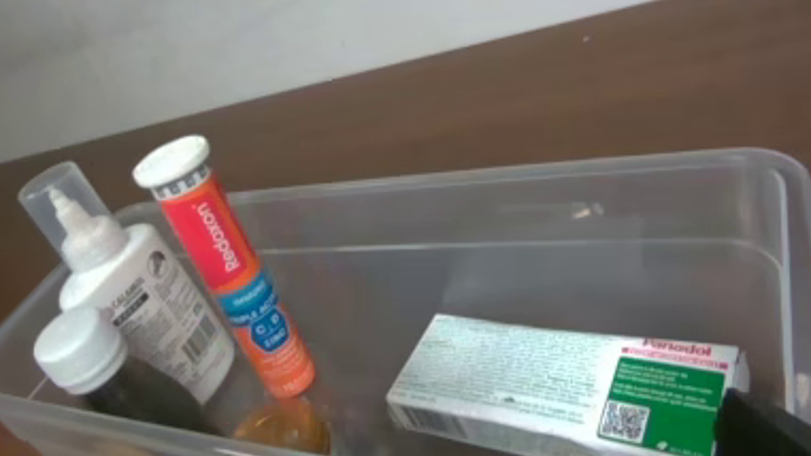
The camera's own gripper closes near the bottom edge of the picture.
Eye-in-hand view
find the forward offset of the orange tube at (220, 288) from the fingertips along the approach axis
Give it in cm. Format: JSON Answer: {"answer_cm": 19.9}
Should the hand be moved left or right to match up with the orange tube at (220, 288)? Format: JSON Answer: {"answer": "left"}
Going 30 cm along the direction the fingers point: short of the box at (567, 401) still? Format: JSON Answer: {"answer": false}
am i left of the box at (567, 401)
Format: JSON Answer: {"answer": true}
